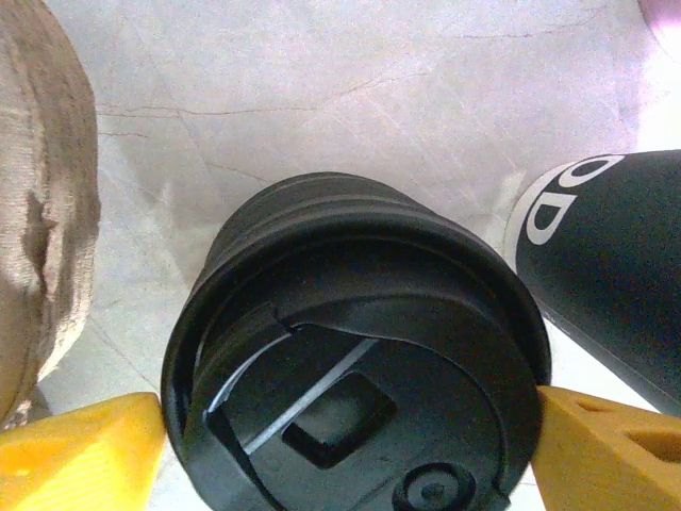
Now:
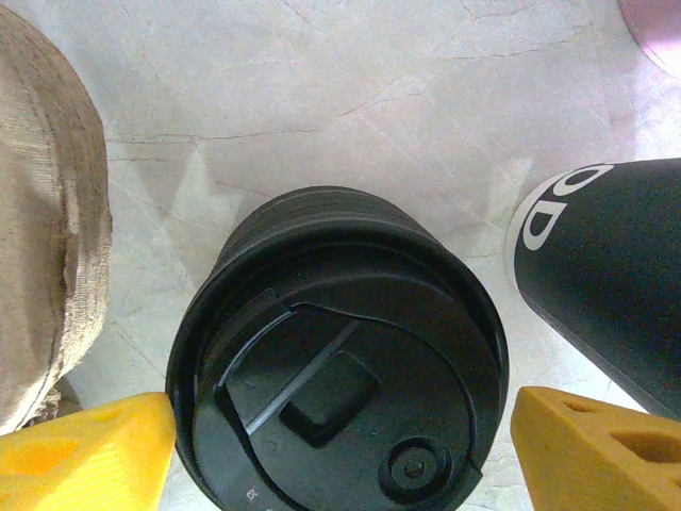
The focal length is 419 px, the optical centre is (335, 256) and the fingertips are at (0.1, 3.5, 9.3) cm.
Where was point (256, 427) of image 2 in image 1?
[256, 447]
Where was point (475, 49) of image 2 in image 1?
[486, 28]
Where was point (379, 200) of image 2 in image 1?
[384, 187]
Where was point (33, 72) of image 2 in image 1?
[13, 22]
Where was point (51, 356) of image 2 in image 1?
[25, 364]
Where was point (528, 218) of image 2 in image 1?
[532, 211]
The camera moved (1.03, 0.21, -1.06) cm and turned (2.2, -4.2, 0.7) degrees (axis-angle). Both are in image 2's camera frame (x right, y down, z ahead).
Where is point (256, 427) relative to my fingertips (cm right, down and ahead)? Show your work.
Same point in image 1: (256, 447)
Lens distortion: small
Corrected for the turn = (256, 447) rotated by (-2.2, 4.2, -0.7) degrees = (289, 465)
Shift in y = 465 - 427 = 38 px
Pixels from centre = 465 - 256 = 209 px
Depth = (focal length * move down - pixels from centre * move ahead) / shift = (419 * 0.21 - 209 * (-1.06)) / 38 = (87.99 - (-221.54)) / 38 = 309.53 / 38 = 8.1 cm
Right of the camera = (x - centre x) * depth / focal length = (256 - 335) * 8.1 / 419 = -1.5 cm
Down from the camera = (y - centre y) * depth / focal length = (427 - 256) * 8.1 / 419 = 3.3 cm
Offset = (right, down, depth) - fingertips = (-1.5, 3.3, 8.1) - (0.1, 3.5, 9.3) = (-1.6, -0.2, -1.2) cm
Between the fingers? yes
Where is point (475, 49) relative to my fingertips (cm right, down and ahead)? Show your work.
Same point in image 1: (486, 28)
Lens distortion: small
Corrected for the turn = (486, 28) rotated by (-2.2, 4.2, -0.7) degrees = (515, 40)
Shift in x = 515 - 475 = 40 px
Pixels from centre = 515 - 335 = 180 px
Depth = (focal length * move right - pixels from centre * move ahead) / shift = (419 * 1.03 - 180 * (-1.06)) / 40 = (431.57 - (-190.8)) / 40 = 622.37 / 40 = 15.6 cm
Right of the camera = (x - centre x) * depth / focal length = (475 - 335) * 15.6 / 419 = 5.2 cm
Down from the camera = (y - centre y) * depth / focal length = (49 - 256) * 15.6 / 419 = -7.7 cm
Offset = (right, down, depth) - fingertips = (5.2, -7.7, 15.6) - (0.1, 3.5, 9.3) = (5.1, -11.2, 6.3) cm
Between the fingers? no
